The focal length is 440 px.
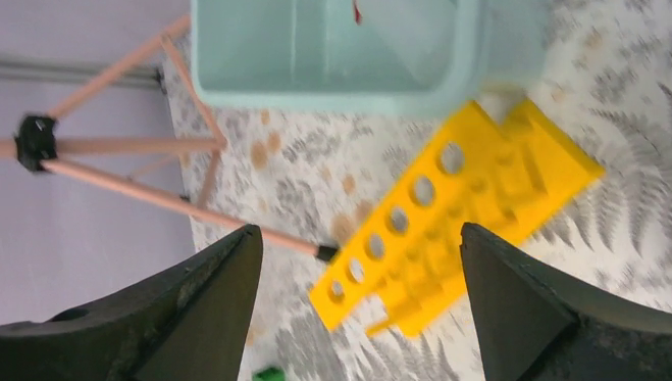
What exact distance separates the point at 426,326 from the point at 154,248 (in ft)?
1.834

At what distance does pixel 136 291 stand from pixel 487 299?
0.084 meters

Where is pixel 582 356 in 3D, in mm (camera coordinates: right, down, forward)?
(37, 25, 65)

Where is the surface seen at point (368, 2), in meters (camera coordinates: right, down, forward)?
(0.027, -0.156, 0.360)

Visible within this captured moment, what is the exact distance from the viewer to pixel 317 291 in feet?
1.273

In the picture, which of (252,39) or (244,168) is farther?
(244,168)

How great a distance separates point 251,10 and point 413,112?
0.262 meters

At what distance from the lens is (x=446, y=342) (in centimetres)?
40.3

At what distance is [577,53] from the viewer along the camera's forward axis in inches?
11.62

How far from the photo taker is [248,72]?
1.396 ft

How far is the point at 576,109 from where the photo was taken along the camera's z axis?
0.300 meters

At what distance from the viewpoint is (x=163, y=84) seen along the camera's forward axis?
0.851m

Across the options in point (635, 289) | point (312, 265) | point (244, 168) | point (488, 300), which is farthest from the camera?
point (244, 168)

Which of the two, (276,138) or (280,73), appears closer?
(280,73)

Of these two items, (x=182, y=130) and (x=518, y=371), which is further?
(x=182, y=130)

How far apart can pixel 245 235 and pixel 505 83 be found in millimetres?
203

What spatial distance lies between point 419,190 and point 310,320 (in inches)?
11.92

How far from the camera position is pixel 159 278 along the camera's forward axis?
0.100m

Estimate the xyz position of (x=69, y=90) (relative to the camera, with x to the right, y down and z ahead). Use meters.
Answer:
(-0.454, -0.171, 0.772)

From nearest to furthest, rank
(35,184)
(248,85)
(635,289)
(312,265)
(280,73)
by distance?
(635,289) → (248,85) → (280,73) → (312,265) → (35,184)

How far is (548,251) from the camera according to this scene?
326 millimetres

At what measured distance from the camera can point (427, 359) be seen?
0.420m

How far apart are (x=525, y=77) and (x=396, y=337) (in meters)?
0.285
